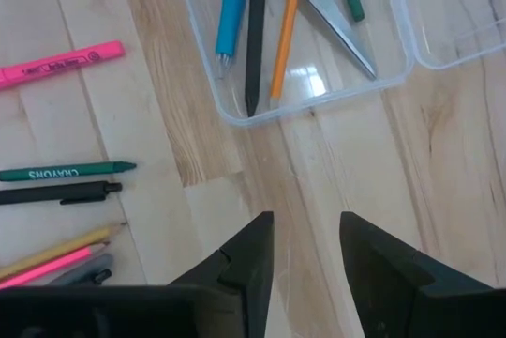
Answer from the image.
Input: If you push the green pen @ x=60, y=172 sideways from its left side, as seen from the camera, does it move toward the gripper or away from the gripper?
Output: Toward the gripper
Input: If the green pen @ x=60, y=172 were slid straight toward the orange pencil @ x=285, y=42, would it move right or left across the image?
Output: Right
